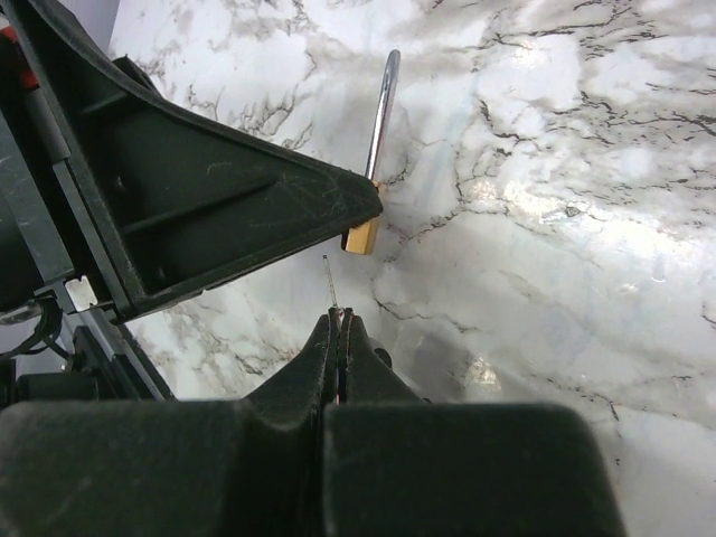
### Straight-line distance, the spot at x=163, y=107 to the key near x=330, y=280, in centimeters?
approximately 12 cm

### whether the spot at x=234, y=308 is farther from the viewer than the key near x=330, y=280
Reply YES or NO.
YES

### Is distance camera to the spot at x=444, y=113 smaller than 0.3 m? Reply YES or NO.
YES

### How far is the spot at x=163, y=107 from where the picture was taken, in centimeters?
approximately 13 cm

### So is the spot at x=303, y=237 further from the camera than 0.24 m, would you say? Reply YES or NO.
NO

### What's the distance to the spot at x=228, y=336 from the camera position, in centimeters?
approximately 29 cm

